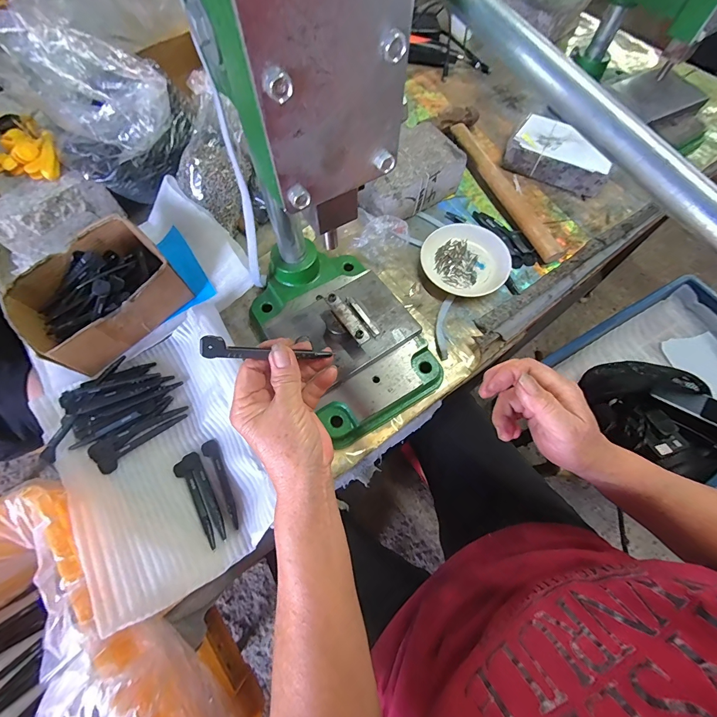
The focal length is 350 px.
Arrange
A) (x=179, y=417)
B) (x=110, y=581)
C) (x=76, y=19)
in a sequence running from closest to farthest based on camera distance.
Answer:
(x=110, y=581) → (x=179, y=417) → (x=76, y=19)

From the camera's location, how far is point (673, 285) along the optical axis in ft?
2.239

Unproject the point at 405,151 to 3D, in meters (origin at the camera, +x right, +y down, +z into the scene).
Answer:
(0.066, -0.291, 0.495)

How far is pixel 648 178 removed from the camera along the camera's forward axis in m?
0.146

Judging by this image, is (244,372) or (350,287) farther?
(350,287)

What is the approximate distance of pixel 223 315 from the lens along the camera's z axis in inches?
18.26

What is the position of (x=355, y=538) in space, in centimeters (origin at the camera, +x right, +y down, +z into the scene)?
(-0.4, 23.1, 45.1)

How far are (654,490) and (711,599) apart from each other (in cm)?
10.0

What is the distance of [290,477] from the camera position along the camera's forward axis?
0.813ft

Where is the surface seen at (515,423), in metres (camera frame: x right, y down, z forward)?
(0.143, 0.059, 0.321)

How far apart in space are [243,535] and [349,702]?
0.171 m

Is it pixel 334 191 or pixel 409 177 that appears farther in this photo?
pixel 409 177

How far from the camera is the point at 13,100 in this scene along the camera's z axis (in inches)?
18.63

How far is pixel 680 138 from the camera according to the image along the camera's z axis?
560 millimetres

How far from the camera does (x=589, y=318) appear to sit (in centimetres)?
105.3

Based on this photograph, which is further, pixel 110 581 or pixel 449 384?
pixel 449 384

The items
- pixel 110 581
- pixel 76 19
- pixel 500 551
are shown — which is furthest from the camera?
pixel 76 19

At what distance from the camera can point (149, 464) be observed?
0.382 m

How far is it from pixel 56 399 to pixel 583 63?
92.7 cm

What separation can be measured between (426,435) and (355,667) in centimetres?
27.7

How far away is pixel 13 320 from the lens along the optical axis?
0.374m

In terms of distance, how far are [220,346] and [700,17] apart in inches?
28.24

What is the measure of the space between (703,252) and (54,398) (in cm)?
161.1
